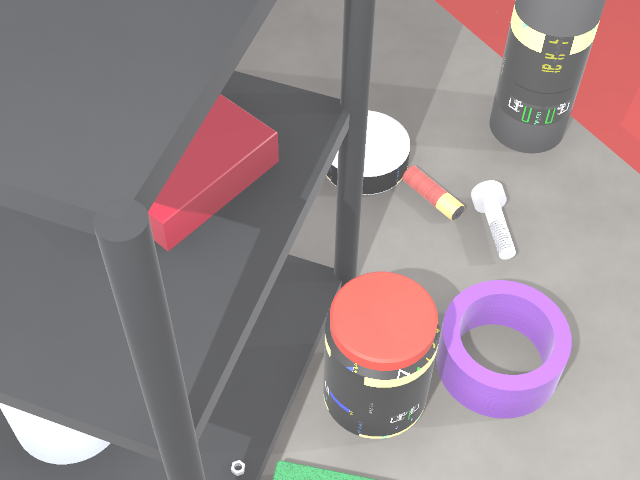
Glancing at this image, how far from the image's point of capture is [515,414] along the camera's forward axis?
77.4cm

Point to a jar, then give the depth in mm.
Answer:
[379,354], 672 mm

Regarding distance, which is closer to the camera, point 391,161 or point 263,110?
point 263,110

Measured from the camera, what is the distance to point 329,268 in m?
0.846

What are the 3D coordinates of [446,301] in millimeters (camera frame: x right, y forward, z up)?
(111, 846, -54)

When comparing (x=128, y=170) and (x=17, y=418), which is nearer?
(x=128, y=170)

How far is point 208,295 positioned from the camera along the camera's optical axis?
0.579 m

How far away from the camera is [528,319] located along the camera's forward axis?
807mm

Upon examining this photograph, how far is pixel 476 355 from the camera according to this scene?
2.668 feet

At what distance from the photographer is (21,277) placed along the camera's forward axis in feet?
1.921

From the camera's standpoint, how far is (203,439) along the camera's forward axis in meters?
0.748

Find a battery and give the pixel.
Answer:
[433,193]

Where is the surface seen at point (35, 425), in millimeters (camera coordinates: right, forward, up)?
(-202, 681, -132)

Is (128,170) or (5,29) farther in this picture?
(5,29)

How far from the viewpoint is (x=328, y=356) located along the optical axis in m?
0.711

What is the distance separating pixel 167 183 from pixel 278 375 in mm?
246

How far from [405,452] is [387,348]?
0.416 ft

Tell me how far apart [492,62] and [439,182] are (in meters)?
0.182

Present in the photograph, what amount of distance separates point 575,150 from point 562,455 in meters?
0.330
